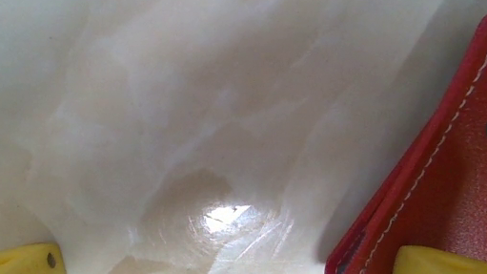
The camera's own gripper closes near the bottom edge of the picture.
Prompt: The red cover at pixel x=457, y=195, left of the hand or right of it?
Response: right

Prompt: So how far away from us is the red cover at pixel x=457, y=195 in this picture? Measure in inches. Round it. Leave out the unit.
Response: 4

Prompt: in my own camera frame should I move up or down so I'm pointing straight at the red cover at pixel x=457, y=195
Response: up

